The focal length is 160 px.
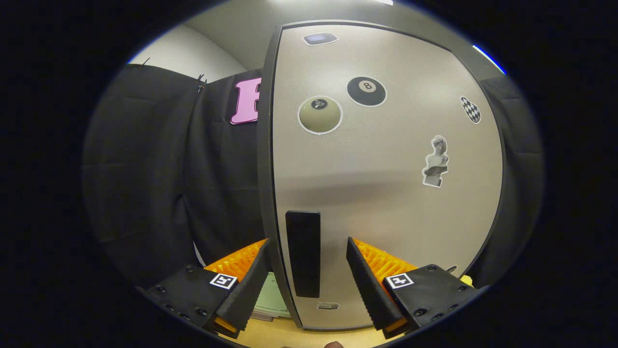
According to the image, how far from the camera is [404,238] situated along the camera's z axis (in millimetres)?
145

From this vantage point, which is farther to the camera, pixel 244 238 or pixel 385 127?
pixel 244 238

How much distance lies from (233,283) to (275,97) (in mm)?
200

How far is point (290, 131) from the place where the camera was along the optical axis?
0.513 ft

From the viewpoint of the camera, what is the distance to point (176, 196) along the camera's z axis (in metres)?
0.696

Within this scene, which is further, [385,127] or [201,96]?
[201,96]

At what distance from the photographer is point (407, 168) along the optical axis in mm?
139

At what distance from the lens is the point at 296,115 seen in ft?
0.506

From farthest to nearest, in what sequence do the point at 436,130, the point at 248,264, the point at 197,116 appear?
the point at 197,116 → the point at 436,130 → the point at 248,264

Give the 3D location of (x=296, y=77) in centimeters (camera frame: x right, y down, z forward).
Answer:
(-1.6, -13.8, 15.1)

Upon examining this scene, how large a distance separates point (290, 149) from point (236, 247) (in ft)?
3.297

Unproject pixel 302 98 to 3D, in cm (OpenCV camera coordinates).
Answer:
(-0.8, -10.0, 15.2)

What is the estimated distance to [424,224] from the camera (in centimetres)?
13.9

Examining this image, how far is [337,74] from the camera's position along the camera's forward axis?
0.143 metres

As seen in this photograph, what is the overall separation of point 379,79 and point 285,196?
191mm

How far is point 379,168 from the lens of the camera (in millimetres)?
145

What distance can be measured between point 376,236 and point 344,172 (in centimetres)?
8.9

